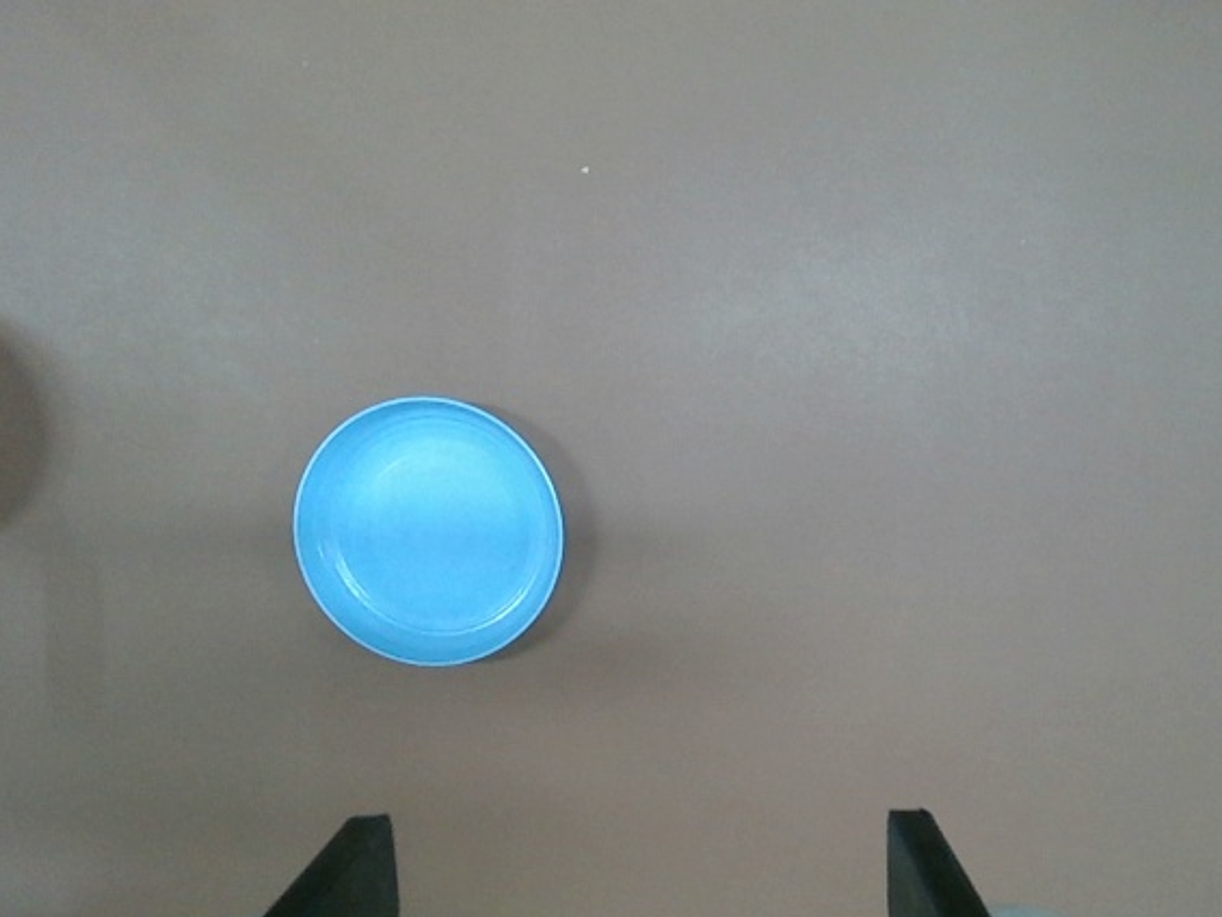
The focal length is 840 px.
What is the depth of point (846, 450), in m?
0.610
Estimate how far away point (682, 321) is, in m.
0.600
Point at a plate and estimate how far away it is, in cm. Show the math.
Pixel: (424, 513)
Edge pixels: (295, 532), (561, 532)
Size in pixels = 561 - 295 = 266 px
Real size ~ 19.4 cm
Depth = focal length * real size / size in pixels = 840 * 19.4 / 266 = 61.3 cm
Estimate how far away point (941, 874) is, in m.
0.123
